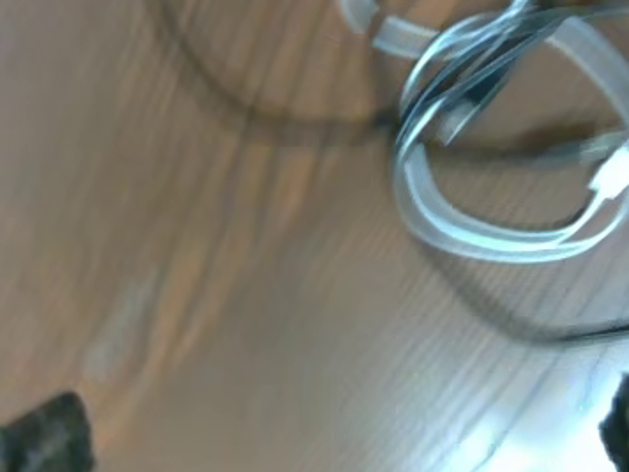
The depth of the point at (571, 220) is 27.1 cm.
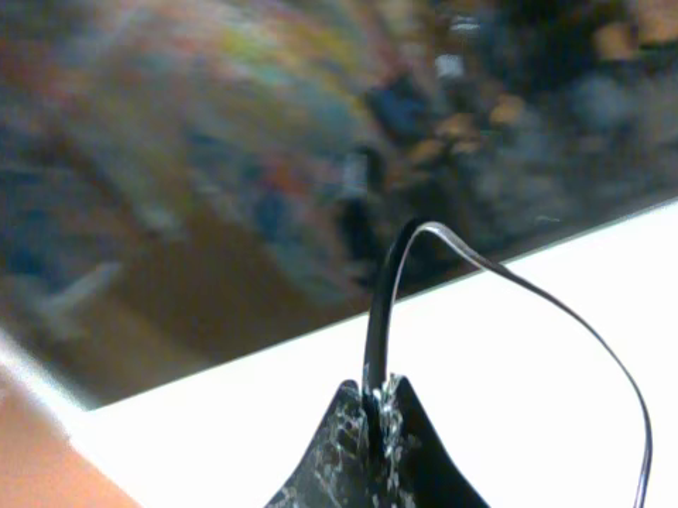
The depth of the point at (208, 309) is 129.9 cm.
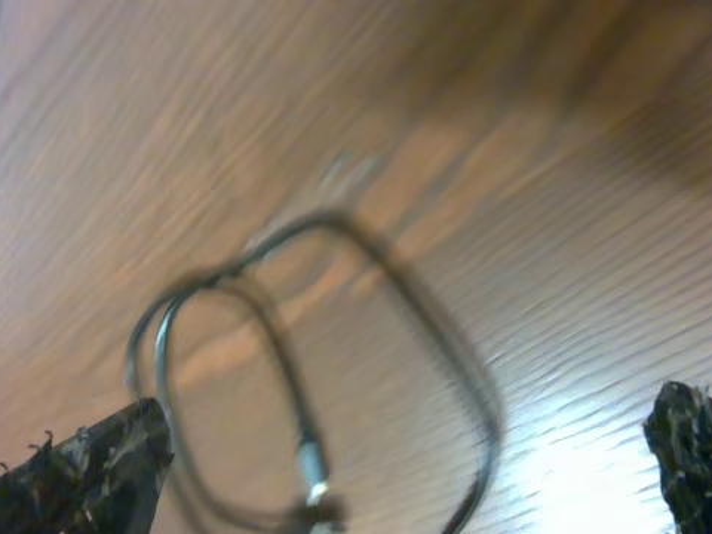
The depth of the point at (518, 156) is 17.1 cm.
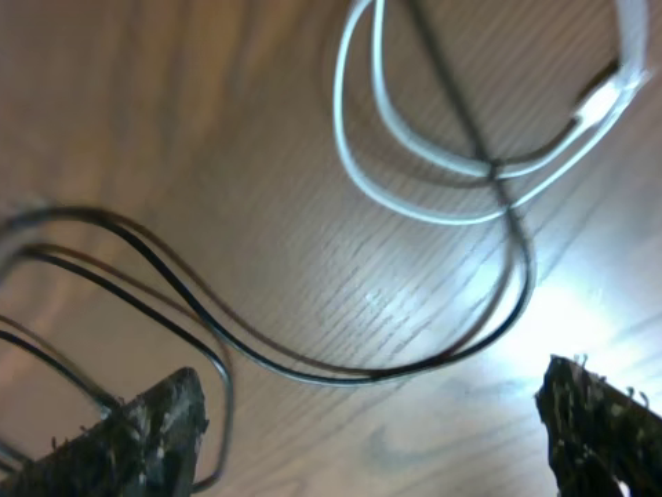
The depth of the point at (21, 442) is 32.1 cm.
